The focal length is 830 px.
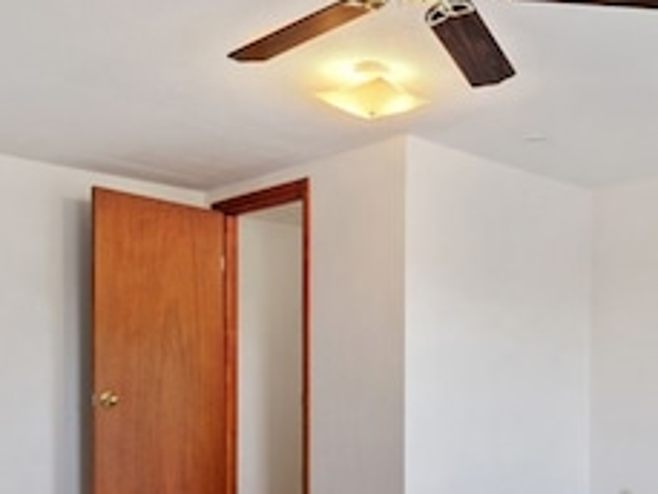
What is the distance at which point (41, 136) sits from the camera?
161 inches

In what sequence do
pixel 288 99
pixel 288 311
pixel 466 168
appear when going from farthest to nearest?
pixel 288 311
pixel 466 168
pixel 288 99

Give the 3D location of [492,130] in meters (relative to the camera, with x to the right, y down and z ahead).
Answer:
(0.73, -0.49, 3.69)

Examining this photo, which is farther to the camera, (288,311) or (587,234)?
(288,311)

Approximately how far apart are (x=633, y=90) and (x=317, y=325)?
1.89 metres

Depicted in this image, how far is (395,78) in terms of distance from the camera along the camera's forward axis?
3085 millimetres

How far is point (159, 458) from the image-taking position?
4.45m

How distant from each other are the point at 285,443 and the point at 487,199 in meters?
2.19

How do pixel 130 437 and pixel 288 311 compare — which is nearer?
pixel 130 437

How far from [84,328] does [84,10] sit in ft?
7.46

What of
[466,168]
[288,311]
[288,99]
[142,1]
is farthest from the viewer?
[288,311]

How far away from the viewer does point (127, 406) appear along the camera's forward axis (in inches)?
173

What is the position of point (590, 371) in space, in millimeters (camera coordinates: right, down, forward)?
(1510, 716, 4551)

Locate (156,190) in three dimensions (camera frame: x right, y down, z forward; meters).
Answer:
(-0.93, -0.27, 4.98)

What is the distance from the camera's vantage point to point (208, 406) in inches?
186

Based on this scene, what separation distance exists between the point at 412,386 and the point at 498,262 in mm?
879

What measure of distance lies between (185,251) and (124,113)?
3.90ft

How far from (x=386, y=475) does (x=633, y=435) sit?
61.2 inches

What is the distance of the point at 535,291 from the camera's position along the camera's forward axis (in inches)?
170

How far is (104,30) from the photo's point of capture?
2.84 metres

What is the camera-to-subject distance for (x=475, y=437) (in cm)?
389

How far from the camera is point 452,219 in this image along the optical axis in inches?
157

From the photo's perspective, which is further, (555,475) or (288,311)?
(288,311)
